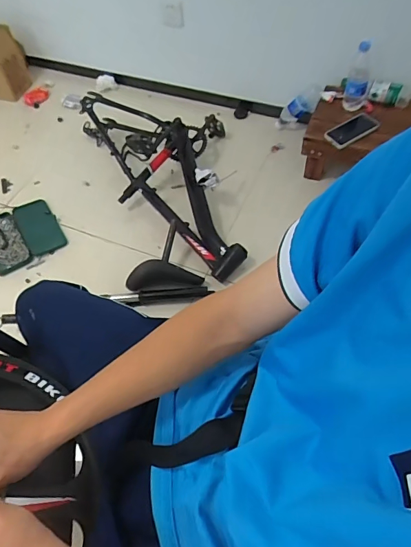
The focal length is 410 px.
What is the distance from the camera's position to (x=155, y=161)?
1.448 meters

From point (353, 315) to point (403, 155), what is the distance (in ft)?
0.362

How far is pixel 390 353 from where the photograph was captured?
26.8cm

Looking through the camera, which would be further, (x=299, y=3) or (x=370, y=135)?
(x=370, y=135)

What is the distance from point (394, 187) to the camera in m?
0.260

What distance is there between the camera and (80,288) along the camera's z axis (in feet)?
2.495

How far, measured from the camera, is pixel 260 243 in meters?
1.341

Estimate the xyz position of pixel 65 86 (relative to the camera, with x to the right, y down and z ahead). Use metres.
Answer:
(-0.611, -0.817, 1.812)

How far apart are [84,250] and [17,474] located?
1016 millimetres

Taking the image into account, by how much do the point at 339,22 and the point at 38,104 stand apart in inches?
48.62

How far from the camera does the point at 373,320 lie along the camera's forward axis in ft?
0.909

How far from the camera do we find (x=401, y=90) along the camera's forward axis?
1382 millimetres

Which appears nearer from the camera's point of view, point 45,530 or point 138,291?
point 45,530

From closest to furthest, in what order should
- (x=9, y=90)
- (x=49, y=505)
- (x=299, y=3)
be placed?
(x=49, y=505) < (x=299, y=3) < (x=9, y=90)

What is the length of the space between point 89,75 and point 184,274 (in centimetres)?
118.1

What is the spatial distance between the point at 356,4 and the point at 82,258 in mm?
1091

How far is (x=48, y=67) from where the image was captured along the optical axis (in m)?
1.873

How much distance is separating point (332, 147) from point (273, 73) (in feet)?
1.288

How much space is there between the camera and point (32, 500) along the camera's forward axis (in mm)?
526

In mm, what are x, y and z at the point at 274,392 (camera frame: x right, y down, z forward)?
(66, 114, 393)

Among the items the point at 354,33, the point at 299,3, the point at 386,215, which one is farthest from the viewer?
the point at 354,33

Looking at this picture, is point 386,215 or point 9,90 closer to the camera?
point 386,215

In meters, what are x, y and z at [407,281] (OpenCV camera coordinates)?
(0.125, 0.005, 0.256)
